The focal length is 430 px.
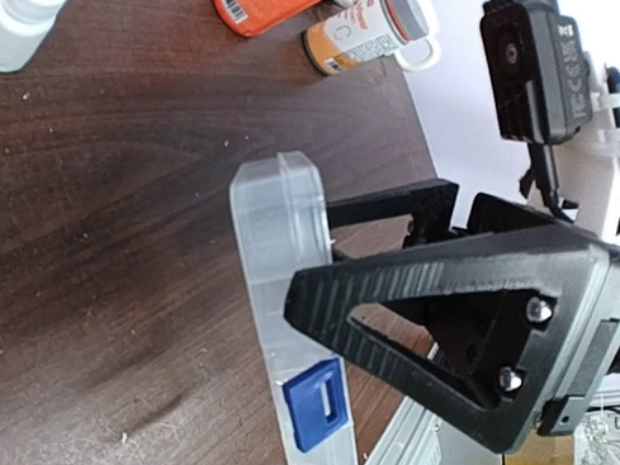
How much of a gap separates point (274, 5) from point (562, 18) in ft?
0.69

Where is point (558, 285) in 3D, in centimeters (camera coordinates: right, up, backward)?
(6.2, -1.2, -9.3)

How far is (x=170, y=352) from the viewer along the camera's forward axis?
0.20 m

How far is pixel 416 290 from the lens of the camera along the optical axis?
0.10 metres

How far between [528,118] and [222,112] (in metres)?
0.20

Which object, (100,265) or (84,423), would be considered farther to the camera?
(100,265)

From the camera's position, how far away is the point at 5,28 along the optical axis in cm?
12.4

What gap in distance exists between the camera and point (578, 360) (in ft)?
0.33

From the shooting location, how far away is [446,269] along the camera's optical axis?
9.9cm

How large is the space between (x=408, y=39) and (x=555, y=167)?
0.843 feet

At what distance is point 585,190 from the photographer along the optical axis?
0.13 m

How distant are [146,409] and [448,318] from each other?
5.65 inches

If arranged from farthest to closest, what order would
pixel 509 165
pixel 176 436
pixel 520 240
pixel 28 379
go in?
pixel 509 165, pixel 176 436, pixel 28 379, pixel 520 240

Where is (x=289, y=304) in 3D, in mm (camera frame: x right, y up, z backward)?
(-5, -18, -107)

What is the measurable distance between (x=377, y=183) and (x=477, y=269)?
355 mm

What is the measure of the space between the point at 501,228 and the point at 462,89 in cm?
57.3

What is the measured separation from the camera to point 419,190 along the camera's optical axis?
0.18 meters

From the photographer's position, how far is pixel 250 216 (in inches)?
4.11

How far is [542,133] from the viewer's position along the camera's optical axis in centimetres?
12.3

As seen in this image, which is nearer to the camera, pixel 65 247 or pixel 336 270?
pixel 336 270

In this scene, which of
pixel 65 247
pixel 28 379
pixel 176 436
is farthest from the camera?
pixel 176 436

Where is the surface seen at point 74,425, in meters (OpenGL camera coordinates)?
(-0.098, -0.079, -0.146)

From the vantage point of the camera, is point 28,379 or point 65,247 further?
point 65,247
